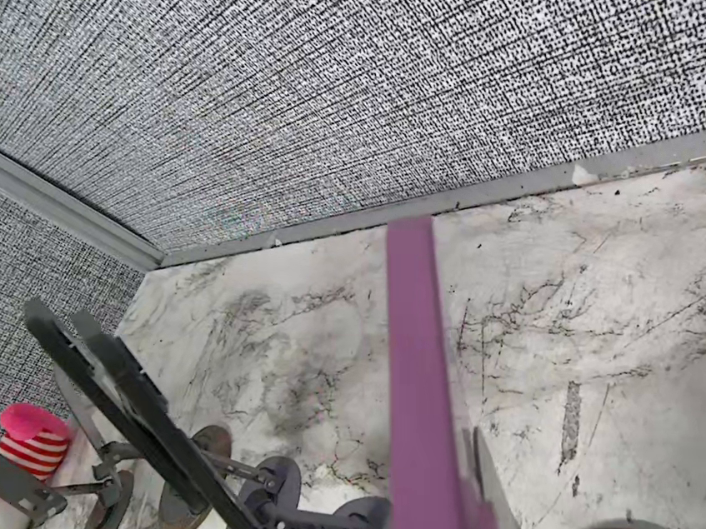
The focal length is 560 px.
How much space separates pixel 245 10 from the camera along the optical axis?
448 mm

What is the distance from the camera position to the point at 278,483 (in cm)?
42.5

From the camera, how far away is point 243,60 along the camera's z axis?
49.7 cm

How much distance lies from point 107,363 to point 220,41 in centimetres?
32.6

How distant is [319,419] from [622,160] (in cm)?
28.2

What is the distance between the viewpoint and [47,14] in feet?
1.868

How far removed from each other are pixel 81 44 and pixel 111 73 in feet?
0.107

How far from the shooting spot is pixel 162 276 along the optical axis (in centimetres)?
90.3

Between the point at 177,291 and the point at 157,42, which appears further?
the point at 177,291

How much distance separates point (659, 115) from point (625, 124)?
0.023 metres

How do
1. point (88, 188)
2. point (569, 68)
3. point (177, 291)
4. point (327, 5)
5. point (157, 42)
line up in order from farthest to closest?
point (88, 188), point (177, 291), point (157, 42), point (327, 5), point (569, 68)

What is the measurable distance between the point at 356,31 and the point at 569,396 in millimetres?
276

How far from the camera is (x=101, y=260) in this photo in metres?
1.008

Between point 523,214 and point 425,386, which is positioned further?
point 523,214

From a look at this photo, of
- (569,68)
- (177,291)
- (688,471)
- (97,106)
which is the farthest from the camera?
(177,291)

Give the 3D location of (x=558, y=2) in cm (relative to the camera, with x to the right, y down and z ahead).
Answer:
(11.9, -14.0, 31.2)

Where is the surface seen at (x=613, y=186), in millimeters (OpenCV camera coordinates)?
(162, -46, 325)

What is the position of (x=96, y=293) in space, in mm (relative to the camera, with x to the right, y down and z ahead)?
(-391, 50, 1000)

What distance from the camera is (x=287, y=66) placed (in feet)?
1.567

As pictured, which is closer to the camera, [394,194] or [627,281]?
[627,281]

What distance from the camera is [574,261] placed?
319 mm

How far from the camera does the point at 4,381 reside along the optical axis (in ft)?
3.029

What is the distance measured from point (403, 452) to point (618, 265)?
0.274 metres
